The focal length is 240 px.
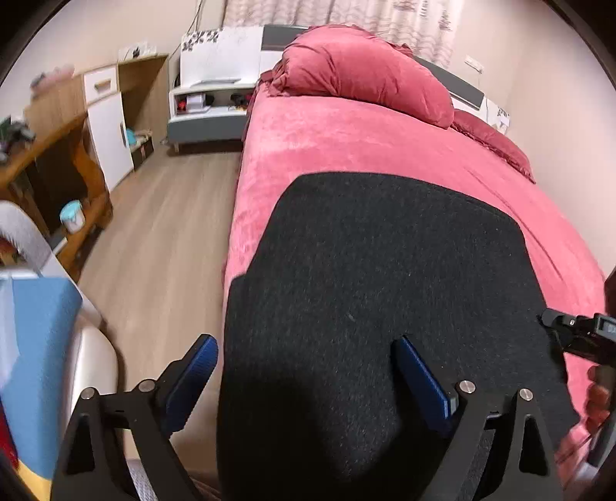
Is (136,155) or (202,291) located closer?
(202,291)

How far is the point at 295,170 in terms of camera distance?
0.324 metres

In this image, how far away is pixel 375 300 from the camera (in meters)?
0.132

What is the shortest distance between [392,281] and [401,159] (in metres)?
0.363

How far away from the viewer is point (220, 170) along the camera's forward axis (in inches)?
47.24

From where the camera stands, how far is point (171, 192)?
103.1 centimetres

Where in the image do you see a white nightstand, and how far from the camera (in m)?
(215, 100), 1.232 m

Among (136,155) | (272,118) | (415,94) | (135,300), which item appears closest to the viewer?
(272,118)

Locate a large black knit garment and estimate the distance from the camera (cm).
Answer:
(377, 293), 13.6 cm

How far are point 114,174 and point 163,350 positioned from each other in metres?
0.967

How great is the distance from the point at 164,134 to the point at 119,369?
5.447 ft

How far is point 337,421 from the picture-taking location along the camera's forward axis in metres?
0.089

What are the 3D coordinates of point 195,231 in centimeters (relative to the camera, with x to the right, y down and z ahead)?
(-45.3, -14.3, 88.2)

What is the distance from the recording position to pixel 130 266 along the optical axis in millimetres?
728

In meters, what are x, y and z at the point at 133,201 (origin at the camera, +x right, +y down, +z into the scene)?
(-0.902, -0.340, 0.961)

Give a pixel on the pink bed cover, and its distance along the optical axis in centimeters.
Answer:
(346,146), 40.4 centimeters

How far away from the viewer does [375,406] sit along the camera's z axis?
93mm

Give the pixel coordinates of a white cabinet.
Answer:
(104,127)

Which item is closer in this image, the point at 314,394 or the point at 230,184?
the point at 314,394

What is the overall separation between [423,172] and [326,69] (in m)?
0.655

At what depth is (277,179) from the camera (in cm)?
30.8
